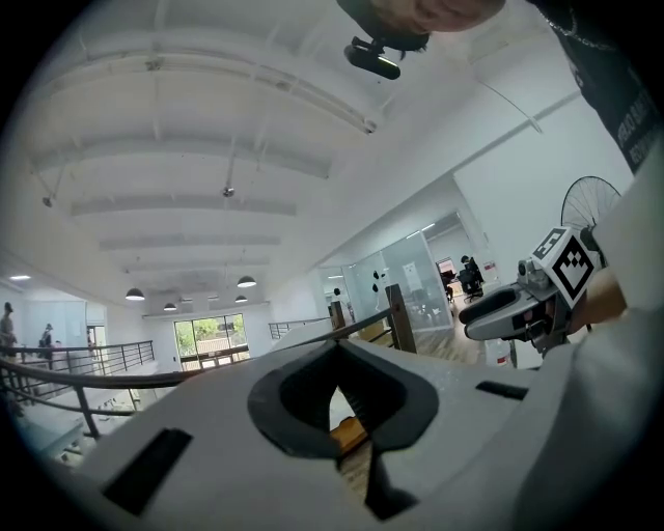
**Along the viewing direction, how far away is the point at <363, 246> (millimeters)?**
About 4309 millimeters

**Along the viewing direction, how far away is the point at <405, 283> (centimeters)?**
About 391.9 centimeters

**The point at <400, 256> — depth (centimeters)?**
About 398.0 centimeters

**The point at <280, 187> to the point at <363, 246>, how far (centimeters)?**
About 260.3 centimeters

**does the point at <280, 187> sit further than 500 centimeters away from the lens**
No

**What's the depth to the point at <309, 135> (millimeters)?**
About 2068 millimeters

